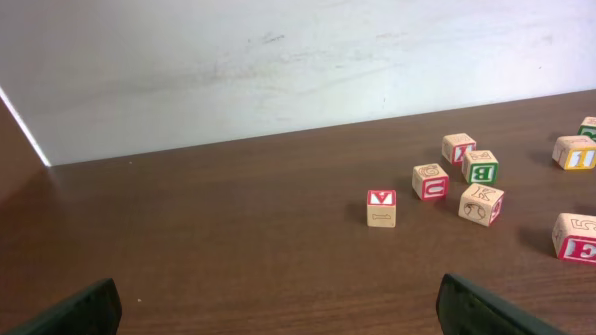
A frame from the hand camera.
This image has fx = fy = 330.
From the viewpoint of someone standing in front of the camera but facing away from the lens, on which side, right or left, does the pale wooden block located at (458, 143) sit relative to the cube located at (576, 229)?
left
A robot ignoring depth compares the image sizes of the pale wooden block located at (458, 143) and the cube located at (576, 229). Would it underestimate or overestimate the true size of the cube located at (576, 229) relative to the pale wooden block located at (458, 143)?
overestimate
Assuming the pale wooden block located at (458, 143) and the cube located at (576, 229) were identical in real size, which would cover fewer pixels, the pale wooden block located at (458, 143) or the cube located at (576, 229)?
the pale wooden block
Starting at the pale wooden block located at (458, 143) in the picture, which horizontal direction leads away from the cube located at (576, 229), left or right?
left
